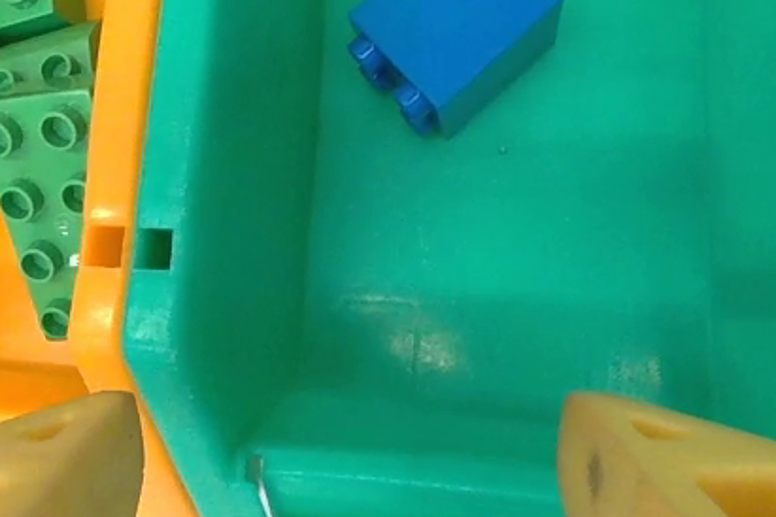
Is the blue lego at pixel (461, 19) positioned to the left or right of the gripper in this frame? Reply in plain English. That's right.
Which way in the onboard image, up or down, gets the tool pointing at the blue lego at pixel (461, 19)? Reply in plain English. That's a move up.
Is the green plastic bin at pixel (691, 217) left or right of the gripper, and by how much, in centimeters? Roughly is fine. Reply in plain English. Best guess: 8 cm right.
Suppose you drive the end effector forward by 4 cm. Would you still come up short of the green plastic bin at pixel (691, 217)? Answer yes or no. Yes.
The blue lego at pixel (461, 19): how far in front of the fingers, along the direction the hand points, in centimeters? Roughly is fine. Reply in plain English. Estimated 9 cm.
